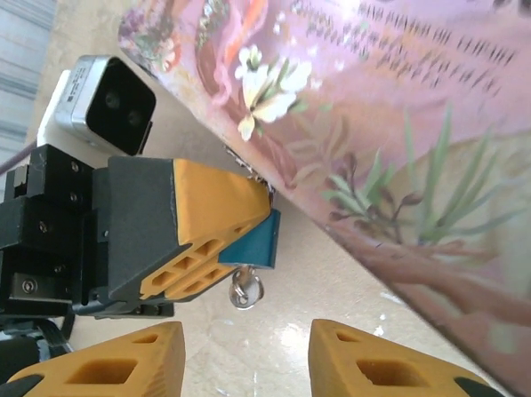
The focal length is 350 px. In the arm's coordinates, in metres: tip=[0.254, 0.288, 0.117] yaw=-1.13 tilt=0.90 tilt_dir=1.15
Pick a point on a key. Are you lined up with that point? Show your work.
Key: at (247, 289)
Where the gripper would land if lowered vertically: (384, 307)
Error right in the picture: about -0.032 m
Error up in the picture: about 0.010 m
Picture right, in the arm's axes = (cos(yaw), sin(yaw)) = (cos(-1.13), sin(-1.13)) = (0.427, -0.904)
Picture up, in the arm's axes = (-sin(yaw), cos(yaw)) = (0.904, 0.427)
Move = error right * picture right + error up * picture up = -0.032 * (0.427, -0.904) + 0.010 * (0.904, 0.427) = (-0.005, 0.033) m
Target = tip + move = (0.254, 0.288) + (-0.005, 0.033) = (0.249, 0.321) m
Length of the move = sqrt((-0.005)^2 + 0.033^2) = 0.033 m
Lined up (within 0.02 m)? 0.033 >= 0.02, so no
